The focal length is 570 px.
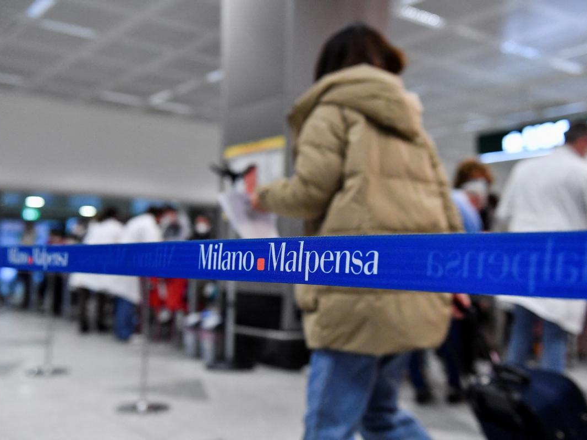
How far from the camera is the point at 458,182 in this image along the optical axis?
12.0 ft

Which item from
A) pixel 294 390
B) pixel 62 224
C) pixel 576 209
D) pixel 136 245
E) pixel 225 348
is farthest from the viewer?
pixel 62 224

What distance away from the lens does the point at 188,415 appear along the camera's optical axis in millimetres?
2881

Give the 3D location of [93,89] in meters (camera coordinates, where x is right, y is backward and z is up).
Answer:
(-3.55, -10.10, 2.31)

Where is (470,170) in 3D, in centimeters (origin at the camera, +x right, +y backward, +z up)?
(110, -357, 31)

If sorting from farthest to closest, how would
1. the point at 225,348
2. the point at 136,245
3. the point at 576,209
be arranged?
the point at 225,348
the point at 576,209
the point at 136,245

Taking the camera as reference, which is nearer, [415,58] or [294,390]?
[294,390]

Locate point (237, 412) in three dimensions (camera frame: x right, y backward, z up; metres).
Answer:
(-0.29, -2.96, -1.00)

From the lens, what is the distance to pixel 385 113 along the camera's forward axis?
4.96ft

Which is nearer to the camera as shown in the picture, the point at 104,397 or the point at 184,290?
the point at 104,397

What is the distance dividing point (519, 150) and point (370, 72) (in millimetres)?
8924

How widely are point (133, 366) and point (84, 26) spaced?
4.76 metres

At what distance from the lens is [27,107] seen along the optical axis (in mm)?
10589

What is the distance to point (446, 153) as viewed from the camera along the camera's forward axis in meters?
15.5

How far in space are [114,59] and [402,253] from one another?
27.8 ft

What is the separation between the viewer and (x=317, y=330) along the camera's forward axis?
1.48 metres

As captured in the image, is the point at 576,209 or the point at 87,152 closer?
the point at 576,209

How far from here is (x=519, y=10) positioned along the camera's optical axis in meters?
6.51

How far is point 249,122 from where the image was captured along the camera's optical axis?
15.9ft

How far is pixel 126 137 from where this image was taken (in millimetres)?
11655

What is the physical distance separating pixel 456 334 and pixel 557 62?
6.44 m

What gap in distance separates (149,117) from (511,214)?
32.9ft

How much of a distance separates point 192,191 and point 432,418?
1017 centimetres
